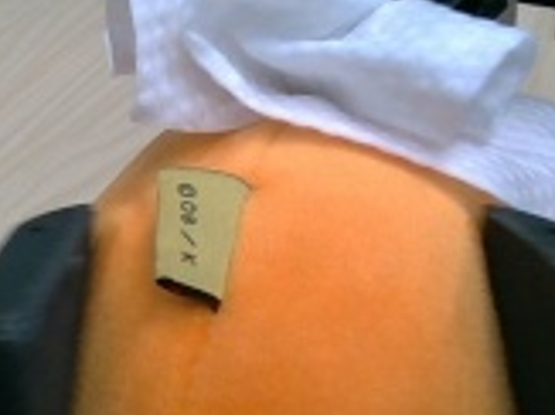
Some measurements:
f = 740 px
- What's the range from the camera to the wipe at (318, 59), in millimetres? No need to be exact. Reply in plain English.
- Maybe 106 mm.
- If I'm looking through this camera, how far away is pixel (383, 18), in millimetres? No need to be exact. Reply in plain English.
- Looks like 109 mm.
- Along the viewing direction, how far away is pixel (509, 209), in millimetres? No need to be exact. Reply in plain English.
- Maybe 95 mm.
- Compute the depth of pixel (97, 164) in camera coordinates. I need it in millimetres. No need to be exact. Reply in plain English.
- Looks like 301 mm.
- Between pixel (209, 256) and pixel (86, 73), what's closest to the camera? Reply in plain English.
- Pixel (209, 256), by the look of it.
- I'd like the distance from the camera to pixel (32, 56). I need it in millimetres. No need to be exact. Reply in plain English.
- Depth: 377 mm.
- Camera-to-pixel (526, 246) range, in millimetres? No need to be exact. Reply in plain English.
- Roughly 86 mm.
- The wipe at (318, 59) to pixel (32, 56), how far, in millimetres? No need to be exact. Reply in plain English.
- 308 mm or so.
